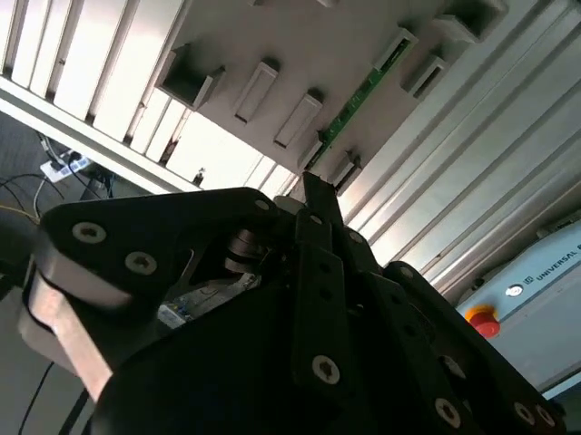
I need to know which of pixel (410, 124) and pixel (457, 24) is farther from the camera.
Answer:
Probably pixel (410, 124).
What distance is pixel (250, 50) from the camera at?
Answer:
Roughly 30.5 cm.
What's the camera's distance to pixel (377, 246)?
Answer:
Approximately 41.4 cm.
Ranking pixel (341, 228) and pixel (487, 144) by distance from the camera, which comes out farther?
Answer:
I'd go with pixel (487, 144).
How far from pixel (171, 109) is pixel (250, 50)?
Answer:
It's about 9.7 cm.
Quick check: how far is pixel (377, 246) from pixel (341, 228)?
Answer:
Looks like 29.3 cm.
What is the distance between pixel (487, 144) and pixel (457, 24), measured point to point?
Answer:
Close to 13.1 cm.
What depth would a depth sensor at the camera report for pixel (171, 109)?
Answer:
Roughly 34.4 cm.
